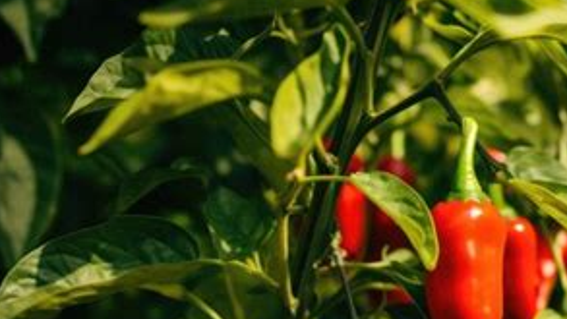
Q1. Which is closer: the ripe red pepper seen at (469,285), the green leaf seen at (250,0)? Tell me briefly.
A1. I'd say the green leaf.

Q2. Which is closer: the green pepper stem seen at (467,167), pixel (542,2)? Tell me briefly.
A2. I'd say pixel (542,2).

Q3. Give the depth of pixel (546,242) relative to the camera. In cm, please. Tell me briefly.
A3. 71.3cm, roughly.

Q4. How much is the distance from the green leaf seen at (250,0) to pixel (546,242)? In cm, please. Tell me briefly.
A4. They're about 23.7cm apart.

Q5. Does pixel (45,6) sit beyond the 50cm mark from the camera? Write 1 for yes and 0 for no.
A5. 1

